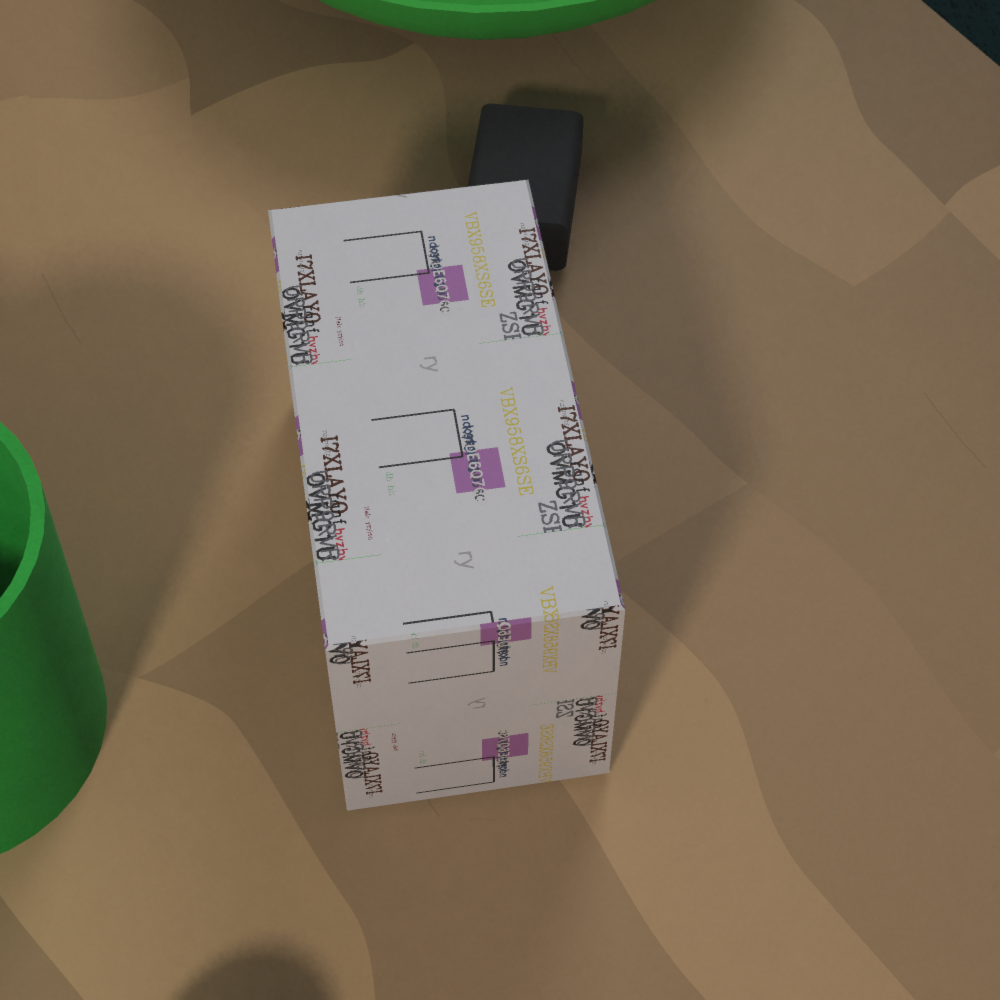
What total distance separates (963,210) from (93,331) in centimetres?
24.8

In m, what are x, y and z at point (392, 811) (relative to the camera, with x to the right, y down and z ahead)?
(-0.025, 0.073, 0.492)

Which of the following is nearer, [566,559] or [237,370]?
[566,559]

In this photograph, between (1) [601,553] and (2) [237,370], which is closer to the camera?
(1) [601,553]

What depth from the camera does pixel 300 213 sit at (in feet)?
1.622

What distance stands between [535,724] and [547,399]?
0.240 ft

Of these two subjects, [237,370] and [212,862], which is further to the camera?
[237,370]

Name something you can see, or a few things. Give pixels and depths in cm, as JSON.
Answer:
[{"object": "box", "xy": [447, 495], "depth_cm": 44.9}]

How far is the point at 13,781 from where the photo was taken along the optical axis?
46.5 centimetres

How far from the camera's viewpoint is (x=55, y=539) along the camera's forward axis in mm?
449

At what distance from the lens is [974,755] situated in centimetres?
50.0

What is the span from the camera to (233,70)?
62.9cm

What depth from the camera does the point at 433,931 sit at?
475 mm

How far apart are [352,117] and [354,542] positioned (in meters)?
0.214

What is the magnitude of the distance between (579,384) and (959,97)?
158 millimetres

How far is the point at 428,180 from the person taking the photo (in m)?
0.604

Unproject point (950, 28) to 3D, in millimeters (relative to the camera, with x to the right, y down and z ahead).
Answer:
(138, -145, 639)

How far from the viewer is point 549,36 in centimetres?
63.7
